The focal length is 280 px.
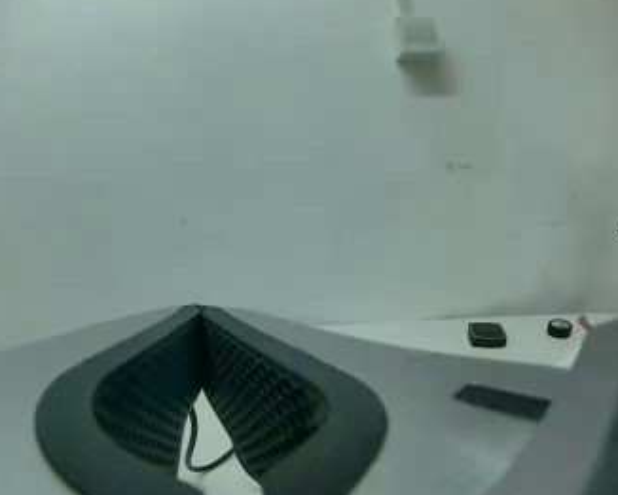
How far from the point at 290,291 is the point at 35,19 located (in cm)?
110.3

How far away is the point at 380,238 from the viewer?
61.2 centimetres

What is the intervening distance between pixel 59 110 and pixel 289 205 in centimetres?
65.8

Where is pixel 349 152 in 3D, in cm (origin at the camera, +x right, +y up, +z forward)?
(8.7, 18.4, 57.2)

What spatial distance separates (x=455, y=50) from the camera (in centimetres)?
54.5

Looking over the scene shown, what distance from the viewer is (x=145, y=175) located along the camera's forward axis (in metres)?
0.55

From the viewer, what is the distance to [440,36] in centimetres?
53.6

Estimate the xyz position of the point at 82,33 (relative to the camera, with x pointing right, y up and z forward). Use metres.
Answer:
(-0.572, 0.561, 0.451)

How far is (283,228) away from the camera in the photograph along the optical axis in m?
0.59

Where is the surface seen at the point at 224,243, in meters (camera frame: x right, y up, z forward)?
(-0.174, 0.004, 0.594)

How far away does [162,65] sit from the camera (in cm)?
49.9

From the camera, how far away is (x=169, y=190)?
563mm

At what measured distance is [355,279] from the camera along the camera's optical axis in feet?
2.05

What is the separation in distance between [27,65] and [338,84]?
90.7cm

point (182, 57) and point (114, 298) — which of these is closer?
point (182, 57)

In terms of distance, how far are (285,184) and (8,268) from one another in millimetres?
882

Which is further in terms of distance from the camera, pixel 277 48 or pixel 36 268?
pixel 36 268

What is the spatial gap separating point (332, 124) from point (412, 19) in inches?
10.78

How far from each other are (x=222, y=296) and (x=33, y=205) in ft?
1.97

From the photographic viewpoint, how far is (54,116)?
49.8 cm

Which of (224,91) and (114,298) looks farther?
(114,298)
